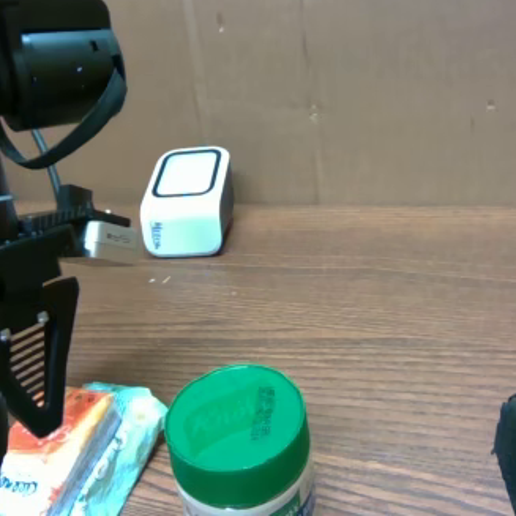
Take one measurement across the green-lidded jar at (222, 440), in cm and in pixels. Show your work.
Real span ≈ 6.2 cm
Edges: (168, 440), (308, 440)
Span in pixels = 308 − 168 = 140 px
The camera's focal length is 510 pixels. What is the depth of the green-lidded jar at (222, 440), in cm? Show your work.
Depth = focal length × real span ÷ span in pixels = 510 × 6.2 ÷ 140 = 22.6 cm
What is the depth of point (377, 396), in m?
0.344
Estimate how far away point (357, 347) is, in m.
0.392
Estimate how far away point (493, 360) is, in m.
0.361
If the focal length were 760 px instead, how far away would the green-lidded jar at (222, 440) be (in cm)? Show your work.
Depth = focal length × real span ÷ span in pixels = 760 × 6.2 ÷ 140 = 33.7 cm
